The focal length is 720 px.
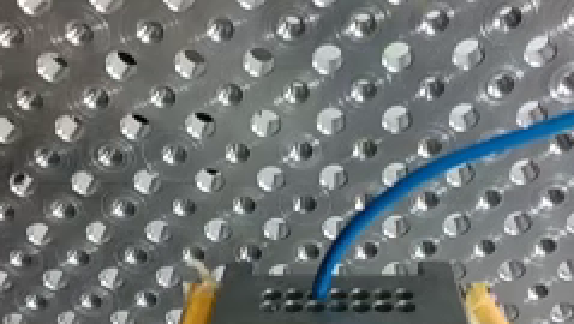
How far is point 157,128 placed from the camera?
22.6cm

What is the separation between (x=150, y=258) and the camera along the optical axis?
0.827 feet

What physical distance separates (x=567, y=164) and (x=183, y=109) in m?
0.120

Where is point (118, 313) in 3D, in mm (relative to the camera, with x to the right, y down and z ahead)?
(-62, 56, 269)

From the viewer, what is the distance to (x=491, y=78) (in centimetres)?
20.9

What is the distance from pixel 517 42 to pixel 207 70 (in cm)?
8.9

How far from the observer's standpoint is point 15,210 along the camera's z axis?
0.246 m

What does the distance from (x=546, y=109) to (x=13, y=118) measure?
161 millimetres

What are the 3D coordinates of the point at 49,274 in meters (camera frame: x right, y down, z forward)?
(-0.085, 0.040, 0.261)

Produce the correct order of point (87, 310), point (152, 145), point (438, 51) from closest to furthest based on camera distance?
point (438, 51) → point (152, 145) → point (87, 310)

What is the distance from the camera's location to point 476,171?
0.225m

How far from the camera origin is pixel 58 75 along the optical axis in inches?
8.65

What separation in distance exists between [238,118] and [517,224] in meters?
0.099

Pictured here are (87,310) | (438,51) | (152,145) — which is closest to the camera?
(438,51)

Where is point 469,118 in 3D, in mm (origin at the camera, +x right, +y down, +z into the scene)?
(55, -13, 217)

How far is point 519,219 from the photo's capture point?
236 mm

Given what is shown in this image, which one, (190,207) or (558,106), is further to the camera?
(190,207)

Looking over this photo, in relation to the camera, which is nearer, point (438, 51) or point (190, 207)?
point (438, 51)

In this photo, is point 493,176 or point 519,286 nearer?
point 493,176

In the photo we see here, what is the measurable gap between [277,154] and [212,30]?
0.143 feet

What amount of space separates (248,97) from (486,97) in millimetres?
70

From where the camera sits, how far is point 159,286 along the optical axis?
0.849ft

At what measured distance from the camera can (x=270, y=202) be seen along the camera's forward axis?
237 millimetres
